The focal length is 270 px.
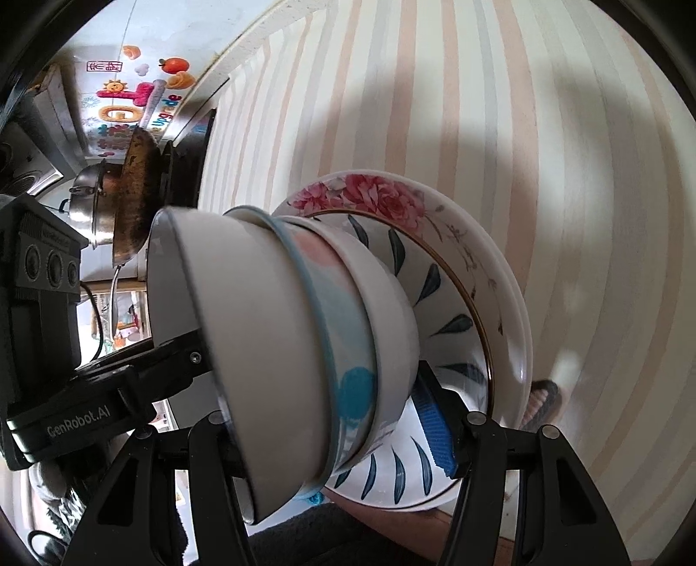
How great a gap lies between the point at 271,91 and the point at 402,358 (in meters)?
0.325

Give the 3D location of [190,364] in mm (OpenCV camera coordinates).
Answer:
(-63, 28, 95)

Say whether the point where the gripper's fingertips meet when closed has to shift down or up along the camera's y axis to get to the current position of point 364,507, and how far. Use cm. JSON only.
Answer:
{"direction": "down", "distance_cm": 16.5}

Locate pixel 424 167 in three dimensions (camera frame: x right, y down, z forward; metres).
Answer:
(0.047, -0.076, 0.143)

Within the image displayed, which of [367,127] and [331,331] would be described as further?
[367,127]

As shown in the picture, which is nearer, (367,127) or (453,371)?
(453,371)

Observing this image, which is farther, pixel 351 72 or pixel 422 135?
pixel 351 72

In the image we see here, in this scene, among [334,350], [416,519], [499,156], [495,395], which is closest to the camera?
[334,350]

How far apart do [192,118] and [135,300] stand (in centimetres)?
87.3

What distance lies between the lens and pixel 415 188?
0.105m

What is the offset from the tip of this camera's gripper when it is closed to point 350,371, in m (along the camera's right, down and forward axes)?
(0.000, -0.016, -0.058)

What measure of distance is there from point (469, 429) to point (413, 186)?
9.5 cm

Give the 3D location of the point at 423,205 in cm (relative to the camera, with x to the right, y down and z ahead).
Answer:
(3.2, -3.7, 10.4)

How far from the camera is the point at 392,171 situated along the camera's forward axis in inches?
6.19

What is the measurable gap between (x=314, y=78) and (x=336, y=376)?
0.266 meters

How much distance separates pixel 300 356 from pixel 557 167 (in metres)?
0.144

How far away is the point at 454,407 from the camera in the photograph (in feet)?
0.267

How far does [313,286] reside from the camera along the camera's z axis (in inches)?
2.79

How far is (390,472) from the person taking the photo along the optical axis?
0.460ft

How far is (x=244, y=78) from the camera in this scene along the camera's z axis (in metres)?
0.293

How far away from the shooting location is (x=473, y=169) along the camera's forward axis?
12.4 cm

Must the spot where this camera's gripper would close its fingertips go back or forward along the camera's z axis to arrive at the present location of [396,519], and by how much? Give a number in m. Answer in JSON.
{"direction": "forward", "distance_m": 0.046}

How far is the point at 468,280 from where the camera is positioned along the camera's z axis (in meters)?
0.096

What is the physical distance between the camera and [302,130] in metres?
0.210

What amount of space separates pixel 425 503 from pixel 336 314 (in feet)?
0.387

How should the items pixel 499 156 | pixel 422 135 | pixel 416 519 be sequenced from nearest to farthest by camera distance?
pixel 499 156 → pixel 422 135 → pixel 416 519

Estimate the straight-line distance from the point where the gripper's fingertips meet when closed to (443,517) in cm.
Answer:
15.6
